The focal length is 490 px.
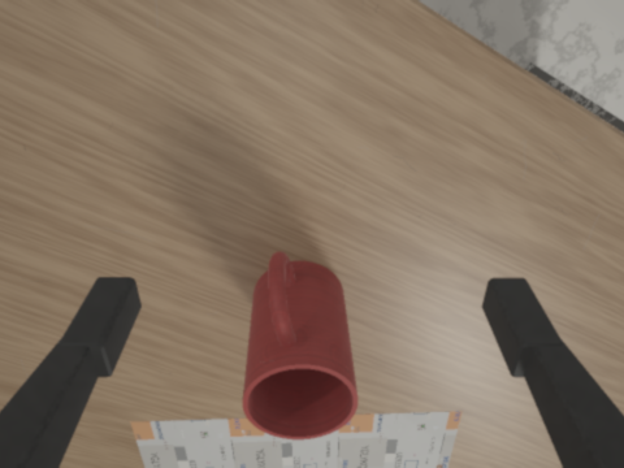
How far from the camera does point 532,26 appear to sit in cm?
108.5

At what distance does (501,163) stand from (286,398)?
0.205 m

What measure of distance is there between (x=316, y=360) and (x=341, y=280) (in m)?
0.096

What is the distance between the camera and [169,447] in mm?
460

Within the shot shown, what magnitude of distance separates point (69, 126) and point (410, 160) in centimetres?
20.4

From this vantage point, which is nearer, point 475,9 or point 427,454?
point 427,454

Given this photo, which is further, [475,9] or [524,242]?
[475,9]

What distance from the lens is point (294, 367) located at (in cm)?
26.8

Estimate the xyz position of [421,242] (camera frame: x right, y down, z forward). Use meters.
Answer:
(0.076, 0.006, 0.342)

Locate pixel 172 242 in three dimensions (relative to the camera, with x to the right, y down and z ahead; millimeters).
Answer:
(-95, 6, 335)

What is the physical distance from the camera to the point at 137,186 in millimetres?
311

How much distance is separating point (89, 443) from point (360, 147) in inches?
14.60

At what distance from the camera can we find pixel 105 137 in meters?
0.293

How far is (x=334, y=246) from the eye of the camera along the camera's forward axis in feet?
1.120

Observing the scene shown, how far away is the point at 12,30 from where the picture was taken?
0.259 meters

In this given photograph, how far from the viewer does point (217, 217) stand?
0.326 meters

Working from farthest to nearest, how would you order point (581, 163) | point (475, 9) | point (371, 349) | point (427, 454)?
point (475, 9)
point (427, 454)
point (371, 349)
point (581, 163)
